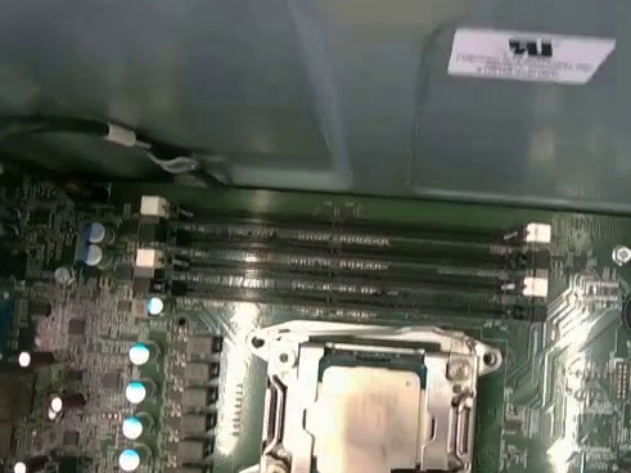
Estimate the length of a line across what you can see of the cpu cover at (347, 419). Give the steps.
True span ~ 8.3 cm
Endpoints: (263, 415), (475, 427)
Span in the image = sqrt((475 - 263)**2 + (427 - 415)**2) = 212 px
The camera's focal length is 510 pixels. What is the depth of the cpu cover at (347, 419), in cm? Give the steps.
Distance from the camera = focal length * true span / span in the image = 510 * 8.3 / 212 = 20.0 cm
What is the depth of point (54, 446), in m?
0.203
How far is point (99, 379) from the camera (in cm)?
20.5
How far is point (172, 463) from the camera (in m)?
0.203
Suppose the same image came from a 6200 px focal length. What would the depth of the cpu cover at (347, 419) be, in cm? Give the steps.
Distance from the camera = focal length * true span / span in the image = 6200 * 8.3 / 212 = 242.7 cm
